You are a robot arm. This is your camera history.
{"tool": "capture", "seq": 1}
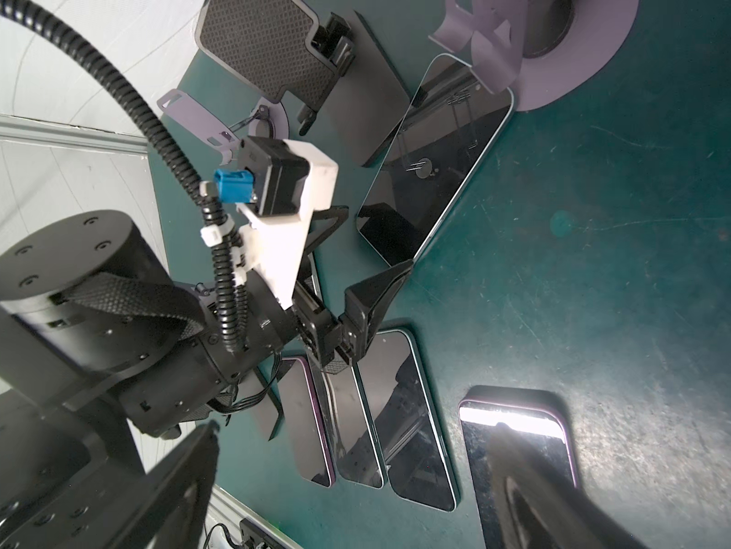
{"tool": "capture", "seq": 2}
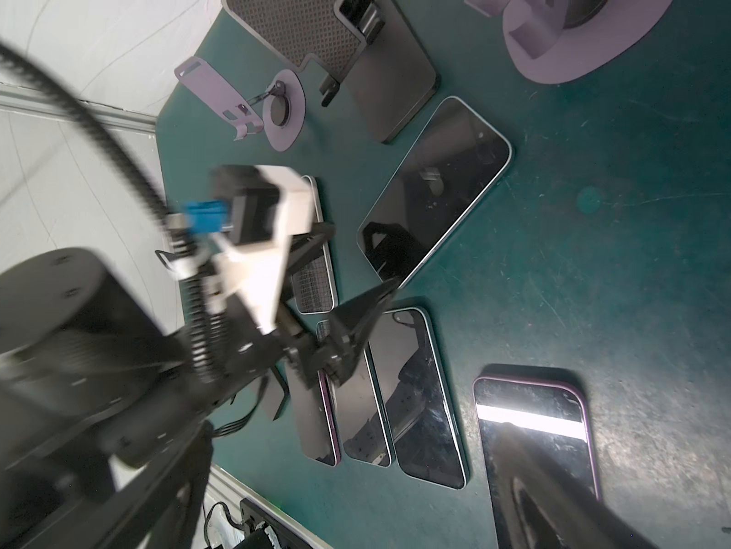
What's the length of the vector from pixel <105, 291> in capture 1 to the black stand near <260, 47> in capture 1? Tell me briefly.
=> Estimated: 17.8 cm.
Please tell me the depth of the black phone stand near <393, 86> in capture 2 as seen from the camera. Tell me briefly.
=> Roughly 26.2 cm.
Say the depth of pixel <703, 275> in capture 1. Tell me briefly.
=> Depth: 15.8 cm.
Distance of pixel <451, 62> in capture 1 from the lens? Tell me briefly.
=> Maybe 22.3 cm.
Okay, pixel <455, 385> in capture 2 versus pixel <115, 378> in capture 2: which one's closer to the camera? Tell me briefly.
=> The nearer one is pixel <115, 378> in capture 2.
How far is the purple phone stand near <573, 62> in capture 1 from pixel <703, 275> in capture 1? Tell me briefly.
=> 12.6 cm
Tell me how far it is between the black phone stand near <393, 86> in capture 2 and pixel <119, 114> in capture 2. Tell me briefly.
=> Close to 70.0 cm.
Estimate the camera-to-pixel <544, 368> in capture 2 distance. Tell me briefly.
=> The depth is 21.8 cm.
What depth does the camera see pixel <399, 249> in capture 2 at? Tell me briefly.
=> Somewhere near 28.2 cm.
